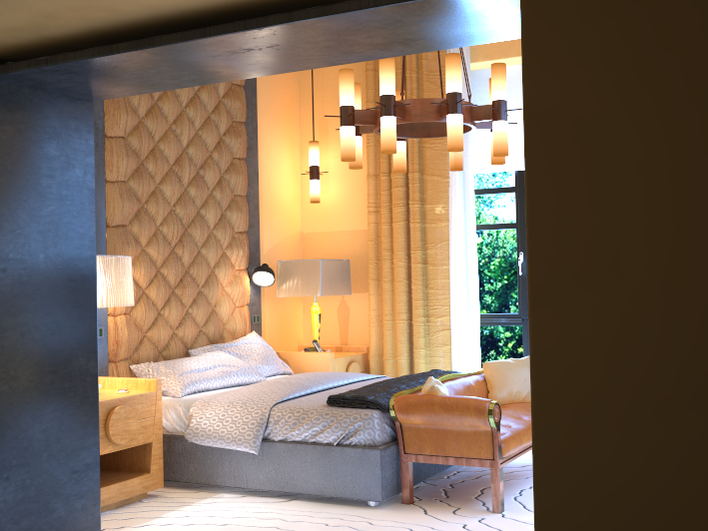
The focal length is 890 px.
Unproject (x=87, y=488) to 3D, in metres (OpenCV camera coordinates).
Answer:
(-1.20, 1.01, 4.07)

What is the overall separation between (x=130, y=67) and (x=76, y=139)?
2.29ft

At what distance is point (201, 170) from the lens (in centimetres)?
667

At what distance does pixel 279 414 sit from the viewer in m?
5.14

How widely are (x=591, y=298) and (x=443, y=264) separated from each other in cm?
523

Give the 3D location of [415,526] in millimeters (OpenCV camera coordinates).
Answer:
(312, 1311, 4441)

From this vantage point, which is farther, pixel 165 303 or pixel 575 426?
pixel 165 303

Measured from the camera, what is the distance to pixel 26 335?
3809mm

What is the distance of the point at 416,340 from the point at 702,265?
5.41 m

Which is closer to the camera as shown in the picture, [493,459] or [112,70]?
[112,70]

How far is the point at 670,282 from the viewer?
1815 millimetres

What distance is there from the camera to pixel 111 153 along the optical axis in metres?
5.87

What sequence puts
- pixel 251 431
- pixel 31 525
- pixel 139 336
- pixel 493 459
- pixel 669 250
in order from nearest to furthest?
pixel 669 250 → pixel 31 525 → pixel 493 459 → pixel 251 431 → pixel 139 336

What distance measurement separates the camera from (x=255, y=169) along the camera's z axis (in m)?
7.30

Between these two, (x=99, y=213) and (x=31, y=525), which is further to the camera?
(x=99, y=213)

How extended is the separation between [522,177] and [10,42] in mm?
4590

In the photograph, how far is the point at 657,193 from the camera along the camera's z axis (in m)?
1.83

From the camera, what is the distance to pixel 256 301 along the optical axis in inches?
286

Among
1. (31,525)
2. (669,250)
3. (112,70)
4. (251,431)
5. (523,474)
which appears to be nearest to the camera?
(669,250)

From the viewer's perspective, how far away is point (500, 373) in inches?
232

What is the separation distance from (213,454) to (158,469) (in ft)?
1.06

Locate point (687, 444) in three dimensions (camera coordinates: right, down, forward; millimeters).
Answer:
(690, 371, 1797)

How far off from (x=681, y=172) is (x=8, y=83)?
2.94m
